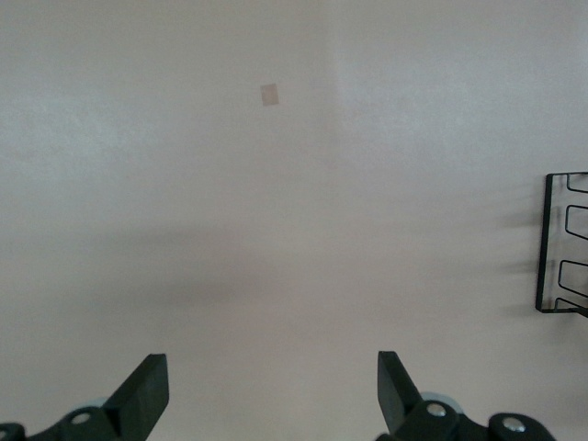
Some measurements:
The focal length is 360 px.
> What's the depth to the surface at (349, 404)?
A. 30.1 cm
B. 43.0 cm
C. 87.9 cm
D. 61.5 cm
D
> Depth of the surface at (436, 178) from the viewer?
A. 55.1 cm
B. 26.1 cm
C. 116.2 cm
A
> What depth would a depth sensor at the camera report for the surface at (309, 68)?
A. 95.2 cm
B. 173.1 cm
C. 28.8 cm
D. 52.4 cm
D
